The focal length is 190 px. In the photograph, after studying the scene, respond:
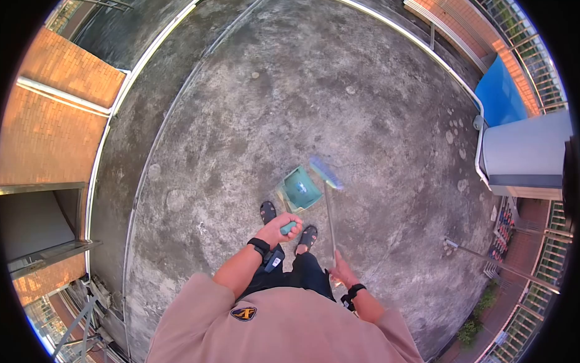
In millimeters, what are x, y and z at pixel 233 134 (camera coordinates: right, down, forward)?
(-381, -320, 1224)

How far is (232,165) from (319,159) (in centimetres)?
56.9

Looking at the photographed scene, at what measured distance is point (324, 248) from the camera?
4.048 ft

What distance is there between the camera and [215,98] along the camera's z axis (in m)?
1.206

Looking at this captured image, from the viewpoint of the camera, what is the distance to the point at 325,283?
0.608 metres

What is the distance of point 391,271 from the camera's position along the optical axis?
121.1cm

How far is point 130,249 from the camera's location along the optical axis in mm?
1183

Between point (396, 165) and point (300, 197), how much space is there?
735mm

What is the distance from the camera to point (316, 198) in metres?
1.230

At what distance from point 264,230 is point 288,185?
72.2 cm

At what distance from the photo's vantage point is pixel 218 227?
4.050 ft

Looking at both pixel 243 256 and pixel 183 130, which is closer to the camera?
pixel 243 256

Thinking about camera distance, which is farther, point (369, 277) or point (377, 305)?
point (369, 277)

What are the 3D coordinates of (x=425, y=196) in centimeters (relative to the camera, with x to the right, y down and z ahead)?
(106.2, 11.6, 121.4)

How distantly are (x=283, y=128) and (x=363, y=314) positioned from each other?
1.123 m

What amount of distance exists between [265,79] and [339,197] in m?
0.966

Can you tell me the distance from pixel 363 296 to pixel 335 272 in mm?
143

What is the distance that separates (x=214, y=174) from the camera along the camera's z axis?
123.2 cm

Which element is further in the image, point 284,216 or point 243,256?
point 284,216

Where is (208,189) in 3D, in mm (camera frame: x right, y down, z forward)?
(-559, 51, 1226)

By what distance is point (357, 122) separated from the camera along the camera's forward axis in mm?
1216
